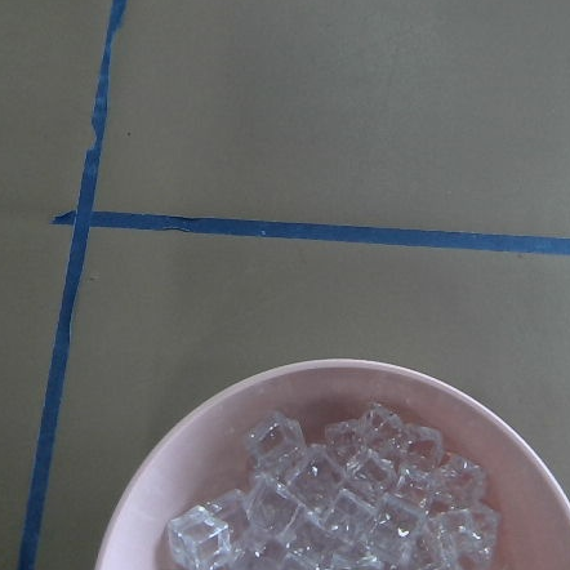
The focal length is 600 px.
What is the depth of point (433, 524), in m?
0.290
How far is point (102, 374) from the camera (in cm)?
35.2
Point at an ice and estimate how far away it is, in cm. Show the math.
Pixel: (197, 535)
Endpoints: (169, 543), (228, 534)
Apparent size = √((228 - 169)² + (543 - 534)²) = 60 px
Physical size ≈ 2.8 cm
Distance = focal length × physical size / apparent size = 600 × 2.8 / 60 = 28.0 cm
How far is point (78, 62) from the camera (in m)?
0.395
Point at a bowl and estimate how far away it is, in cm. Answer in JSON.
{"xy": [197, 462], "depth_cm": 28.2}
